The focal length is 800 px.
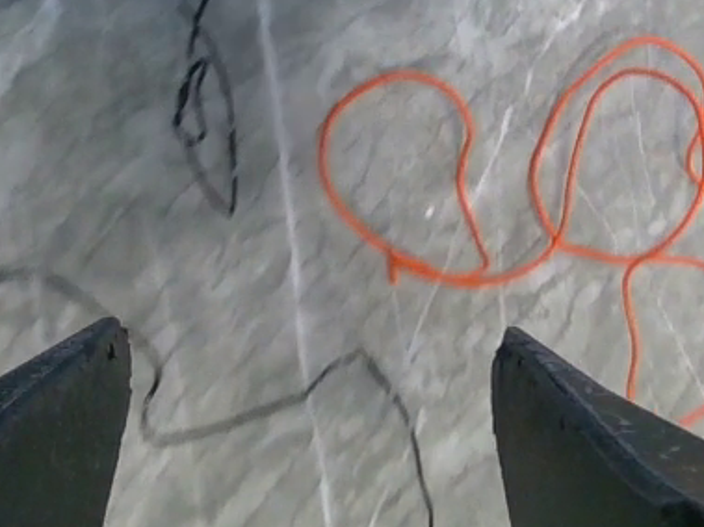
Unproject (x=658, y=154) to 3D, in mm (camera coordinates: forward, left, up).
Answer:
(305, -116, 41)

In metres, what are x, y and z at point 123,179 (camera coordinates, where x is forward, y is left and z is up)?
(0.220, 0.063, 0.023)

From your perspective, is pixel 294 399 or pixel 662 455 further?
pixel 294 399

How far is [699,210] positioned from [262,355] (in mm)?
187

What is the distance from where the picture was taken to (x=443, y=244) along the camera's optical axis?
0.267m

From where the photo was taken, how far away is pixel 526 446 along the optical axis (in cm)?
11.9

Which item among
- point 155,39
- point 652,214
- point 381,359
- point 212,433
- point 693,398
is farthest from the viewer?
point 693,398

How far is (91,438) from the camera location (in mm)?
125

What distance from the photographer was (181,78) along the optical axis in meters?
0.224

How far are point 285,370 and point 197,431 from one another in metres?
0.032

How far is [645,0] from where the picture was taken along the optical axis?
0.294 m

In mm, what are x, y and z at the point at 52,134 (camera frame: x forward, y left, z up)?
(211, 79, 34)

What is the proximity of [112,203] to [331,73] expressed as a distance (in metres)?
0.076

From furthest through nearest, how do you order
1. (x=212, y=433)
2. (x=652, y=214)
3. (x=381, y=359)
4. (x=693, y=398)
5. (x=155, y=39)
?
(x=693, y=398), (x=652, y=214), (x=381, y=359), (x=212, y=433), (x=155, y=39)

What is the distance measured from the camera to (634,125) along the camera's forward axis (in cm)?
29.8

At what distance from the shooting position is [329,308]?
0.827ft

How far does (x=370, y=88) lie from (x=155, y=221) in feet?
0.258

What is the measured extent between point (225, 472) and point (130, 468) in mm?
29

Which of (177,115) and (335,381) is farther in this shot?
(335,381)

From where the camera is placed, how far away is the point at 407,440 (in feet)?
0.885

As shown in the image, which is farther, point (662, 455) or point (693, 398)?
point (693, 398)

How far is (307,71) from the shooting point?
0.788ft

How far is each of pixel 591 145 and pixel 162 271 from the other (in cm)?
16.0
